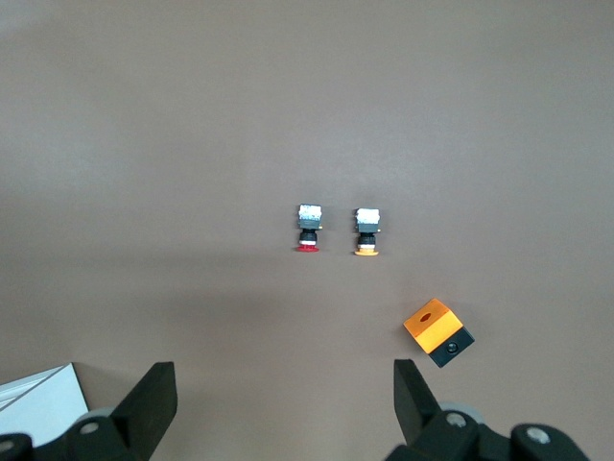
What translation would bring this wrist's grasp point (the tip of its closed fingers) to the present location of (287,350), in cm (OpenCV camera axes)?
(-2.8, 14.8, 48.9)

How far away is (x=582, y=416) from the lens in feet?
2.184

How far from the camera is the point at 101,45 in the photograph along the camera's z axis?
60.4cm

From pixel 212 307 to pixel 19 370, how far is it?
362mm

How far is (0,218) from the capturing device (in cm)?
62.8

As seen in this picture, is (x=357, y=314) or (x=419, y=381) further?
(x=357, y=314)

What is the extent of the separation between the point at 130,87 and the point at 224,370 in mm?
507

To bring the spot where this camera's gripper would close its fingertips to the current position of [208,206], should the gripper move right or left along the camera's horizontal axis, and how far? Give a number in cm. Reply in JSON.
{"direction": "left", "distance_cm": 16.0}

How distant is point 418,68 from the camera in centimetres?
61.0

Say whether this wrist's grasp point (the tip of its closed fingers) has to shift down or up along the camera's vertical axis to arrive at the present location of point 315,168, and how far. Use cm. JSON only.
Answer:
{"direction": "up", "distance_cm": 16.6}

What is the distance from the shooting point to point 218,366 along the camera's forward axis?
654 millimetres

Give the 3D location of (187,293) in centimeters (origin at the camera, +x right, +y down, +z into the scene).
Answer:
(-21.1, 10.6, 64.2)

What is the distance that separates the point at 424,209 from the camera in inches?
24.88

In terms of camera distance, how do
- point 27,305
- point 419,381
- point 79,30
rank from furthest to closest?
point 27,305
point 79,30
point 419,381

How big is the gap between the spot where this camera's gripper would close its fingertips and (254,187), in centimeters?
48.9

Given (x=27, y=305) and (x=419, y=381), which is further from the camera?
(x=27, y=305)

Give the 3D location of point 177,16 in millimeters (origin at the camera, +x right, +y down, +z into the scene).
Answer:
(-214, -351, 600)

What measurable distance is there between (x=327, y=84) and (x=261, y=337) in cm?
44.4

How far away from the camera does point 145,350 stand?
0.650 metres

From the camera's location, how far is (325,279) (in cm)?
64.2

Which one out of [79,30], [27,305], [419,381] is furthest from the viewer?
[27,305]

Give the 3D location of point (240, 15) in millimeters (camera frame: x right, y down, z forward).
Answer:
(-112, -352, 600)

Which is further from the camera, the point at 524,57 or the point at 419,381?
the point at 524,57

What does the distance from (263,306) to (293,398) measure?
17.5cm

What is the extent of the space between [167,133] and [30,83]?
0.239 m

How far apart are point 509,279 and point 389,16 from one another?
48.7 cm

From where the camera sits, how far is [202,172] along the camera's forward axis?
624mm
